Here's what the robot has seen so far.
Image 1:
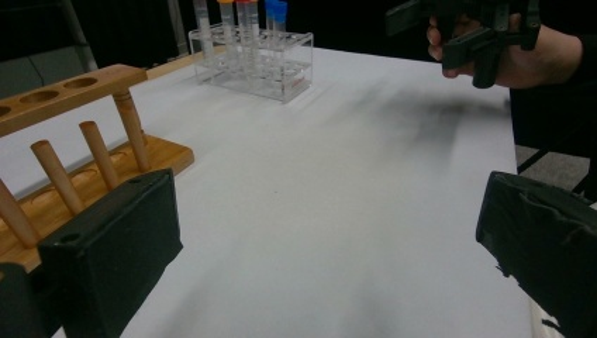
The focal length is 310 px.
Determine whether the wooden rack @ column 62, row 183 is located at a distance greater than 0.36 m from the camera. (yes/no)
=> No
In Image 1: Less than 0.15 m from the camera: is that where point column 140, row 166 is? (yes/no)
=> No
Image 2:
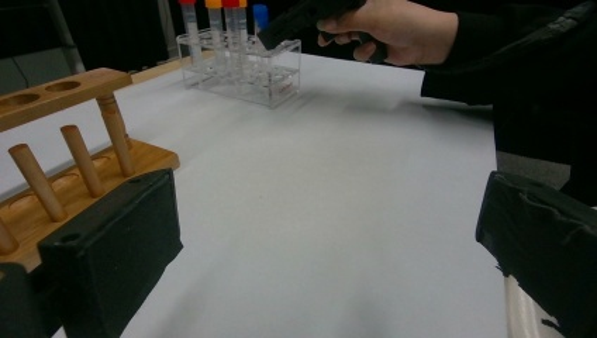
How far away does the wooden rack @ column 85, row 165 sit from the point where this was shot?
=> Roughly 0.217 m
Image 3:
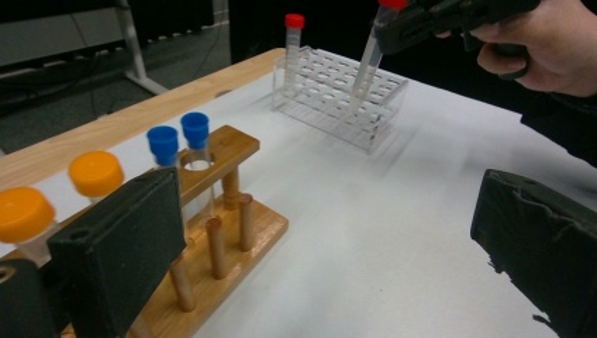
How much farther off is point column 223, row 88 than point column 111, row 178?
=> Roughly 0.376 m
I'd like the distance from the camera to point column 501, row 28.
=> Roughly 0.234 m
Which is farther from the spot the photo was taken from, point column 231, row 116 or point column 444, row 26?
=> Point column 231, row 116
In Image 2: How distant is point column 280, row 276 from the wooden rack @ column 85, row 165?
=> Roughly 0.160 m
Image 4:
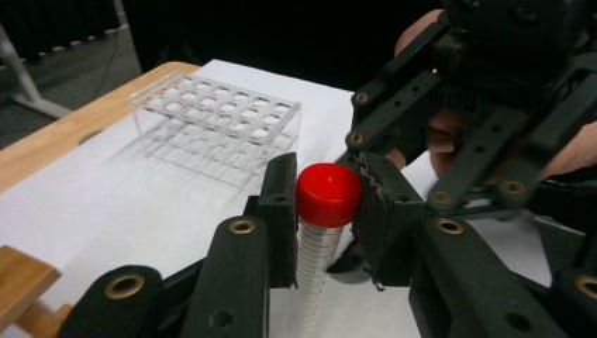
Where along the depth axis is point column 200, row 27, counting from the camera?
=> Roughly 1.279 m
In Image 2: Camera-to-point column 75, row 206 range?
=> Roughly 0.223 m
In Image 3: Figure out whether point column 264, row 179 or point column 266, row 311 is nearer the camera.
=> Point column 266, row 311
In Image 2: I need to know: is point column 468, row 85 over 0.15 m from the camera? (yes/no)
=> Yes
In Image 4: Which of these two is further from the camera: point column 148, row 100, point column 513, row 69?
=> Point column 148, row 100
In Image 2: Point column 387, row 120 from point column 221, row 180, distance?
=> Roughly 0.223 m
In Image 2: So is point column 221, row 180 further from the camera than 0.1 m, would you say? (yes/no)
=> Yes
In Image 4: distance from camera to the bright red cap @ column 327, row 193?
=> Roughly 0.098 m
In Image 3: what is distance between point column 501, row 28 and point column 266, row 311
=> Roughly 0.278 m
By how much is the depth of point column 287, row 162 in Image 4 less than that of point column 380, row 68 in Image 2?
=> 0.463 m
